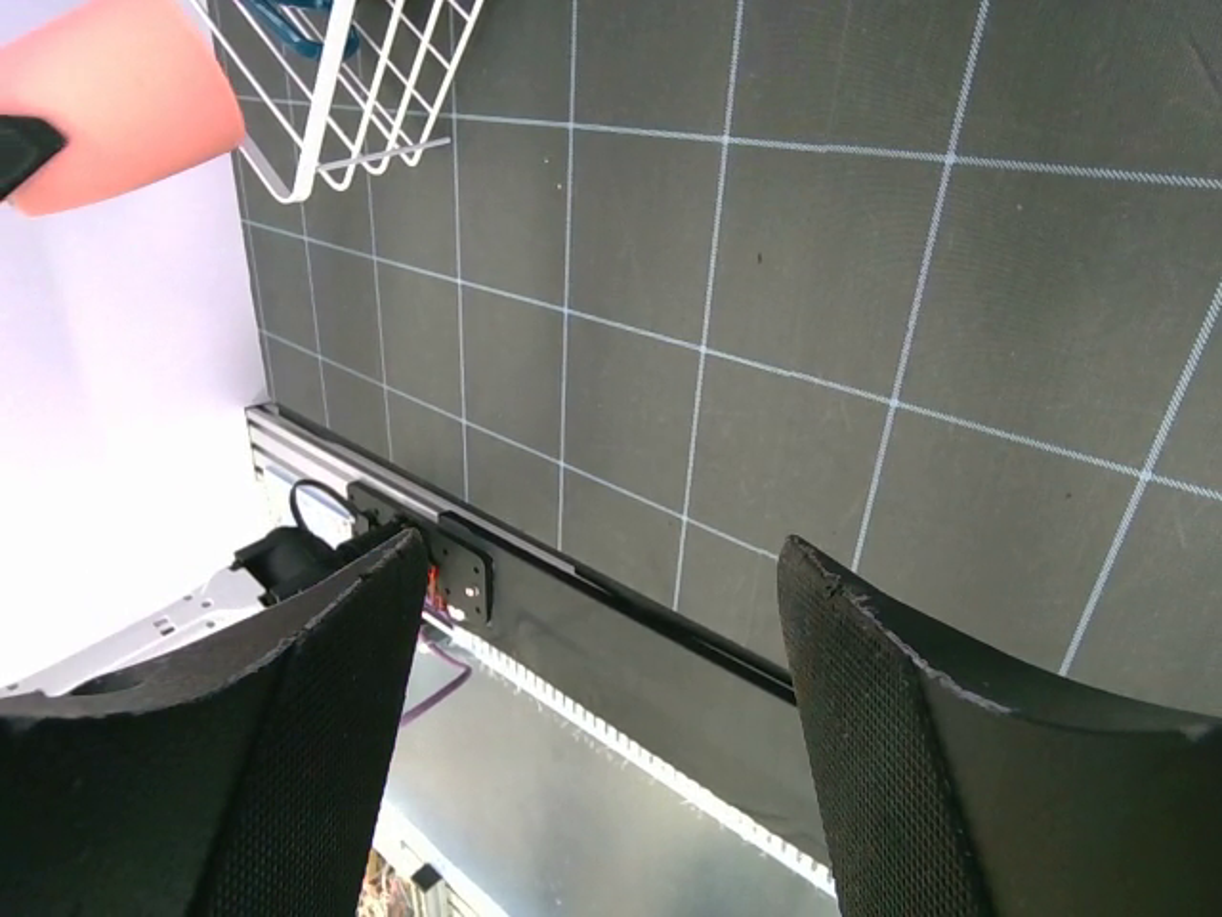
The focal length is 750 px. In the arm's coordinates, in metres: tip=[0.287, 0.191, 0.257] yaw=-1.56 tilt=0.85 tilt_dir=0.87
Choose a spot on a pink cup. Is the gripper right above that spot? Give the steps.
Pink cup: pixel (125, 75)
Where the gripper would land: (974, 349)
Error right in the image ≈ -0.310 m
Error up in the image ≈ 0.109 m
Image right, in the arm's axes = (cos(yaw), sin(yaw)) = (cos(-1.56), sin(-1.56)) = (0.011, -1.000)
Image up, in the arm's axes = (-sin(yaw), cos(yaw)) = (1.000, 0.011)
Move = error right · image right + error up · image up = -0.310 · (0.011, -1.000) + 0.109 · (1.000, 0.011) = (0.106, 0.311) m
Target = tip + move = (0.287, 0.191) + (0.106, 0.311) = (0.393, 0.502) m
Distance to move = √(0.106² + 0.311²) = 0.329 m
Lined up (within 0.02 m)? 0.329 ≥ 0.02, so no
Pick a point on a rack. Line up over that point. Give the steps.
Rack: pixel (430, 33)
Where the gripper would land: (974, 349)
Error right in the image ≈ -0.313 m
Error up in the image ≈ 0.146 m
Image right, in the arm's axes = (cos(yaw), sin(yaw)) = (cos(-1.56), sin(-1.56)) = (0.011, -1.000)
Image up, in the arm's axes = (-sin(yaw), cos(yaw)) = (1.000, 0.011)
Move = error right · image right + error up · image up = -0.313 · (0.011, -1.000) + 0.146 · (1.000, 0.011) = (0.143, 0.315) m
Target = tip + move = (0.287, 0.191) + (0.143, 0.315) = (0.430, 0.506) m
Distance to move = √(0.143² + 0.315²) = 0.346 m
Lined up before moving (within 0.02 m)? 0.346 ≥ 0.02, so no
